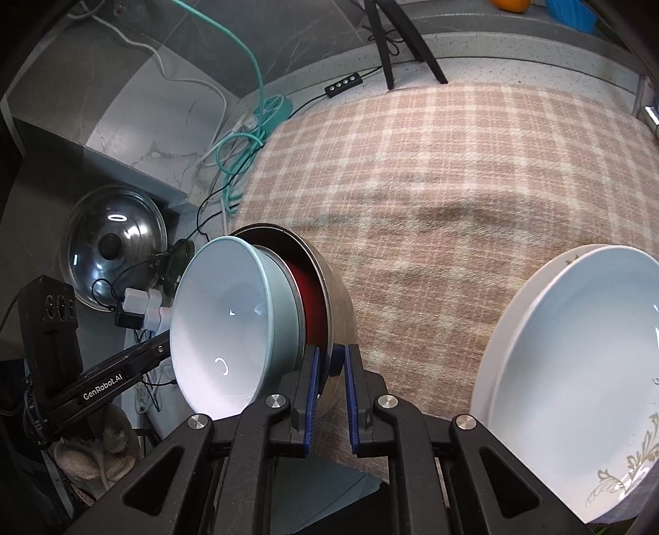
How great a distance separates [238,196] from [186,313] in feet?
1.05

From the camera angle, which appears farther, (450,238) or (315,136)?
(315,136)

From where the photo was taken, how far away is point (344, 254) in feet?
0.78

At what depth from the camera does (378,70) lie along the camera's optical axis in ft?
1.07

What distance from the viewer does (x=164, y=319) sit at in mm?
447

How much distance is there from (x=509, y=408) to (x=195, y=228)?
0.59 m

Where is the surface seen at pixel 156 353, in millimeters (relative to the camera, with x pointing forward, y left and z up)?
(150, 128, -50)

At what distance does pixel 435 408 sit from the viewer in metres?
0.17

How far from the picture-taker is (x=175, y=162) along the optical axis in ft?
1.37

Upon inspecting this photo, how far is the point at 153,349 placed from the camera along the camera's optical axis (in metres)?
0.15

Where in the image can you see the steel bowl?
[342, 296]

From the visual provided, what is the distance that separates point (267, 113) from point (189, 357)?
0.47m

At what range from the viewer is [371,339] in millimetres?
206

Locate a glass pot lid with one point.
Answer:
(111, 247)

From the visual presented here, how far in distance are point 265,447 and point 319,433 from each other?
0.18 meters

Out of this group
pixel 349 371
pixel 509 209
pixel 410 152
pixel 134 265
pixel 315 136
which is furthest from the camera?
pixel 134 265

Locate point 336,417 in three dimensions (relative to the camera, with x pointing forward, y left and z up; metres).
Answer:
(0.205, -0.006, -0.117)

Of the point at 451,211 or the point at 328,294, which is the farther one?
the point at 451,211

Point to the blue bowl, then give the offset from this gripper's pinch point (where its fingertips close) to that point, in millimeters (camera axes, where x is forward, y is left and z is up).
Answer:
(223, 321), offset (30, 73, 12)

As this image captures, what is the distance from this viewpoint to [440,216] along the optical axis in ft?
0.64
